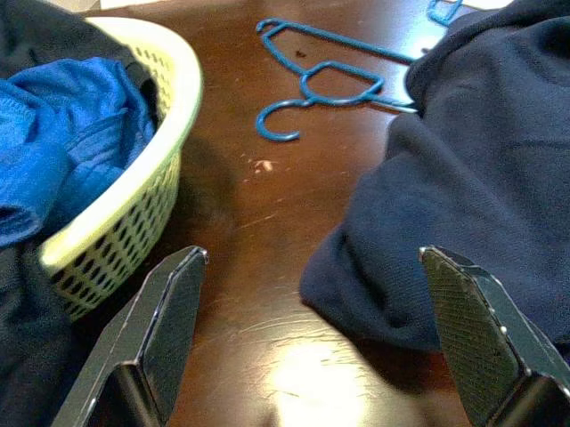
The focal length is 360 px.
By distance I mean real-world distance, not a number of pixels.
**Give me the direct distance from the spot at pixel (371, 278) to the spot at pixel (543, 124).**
Straight line: 11.3 centimeters.

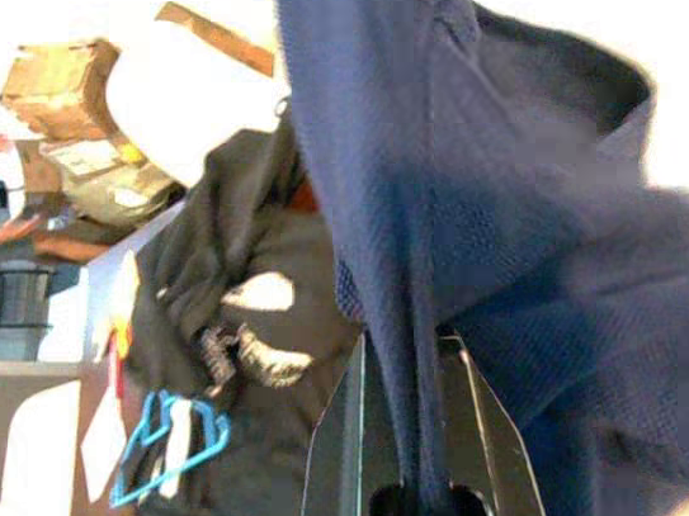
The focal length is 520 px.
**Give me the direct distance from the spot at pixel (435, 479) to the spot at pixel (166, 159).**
Straight line: 85.7 centimeters.

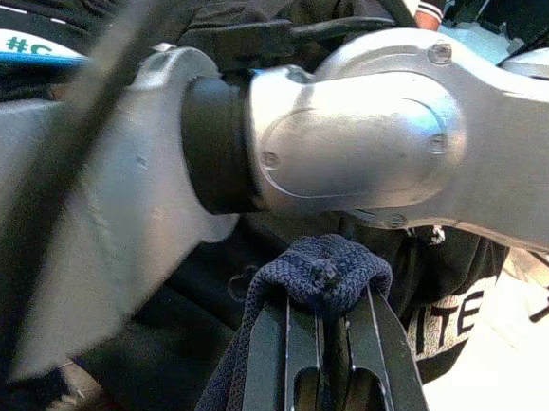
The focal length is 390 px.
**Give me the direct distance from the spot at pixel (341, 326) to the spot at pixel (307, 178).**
Straight line: 4.9 centimeters.

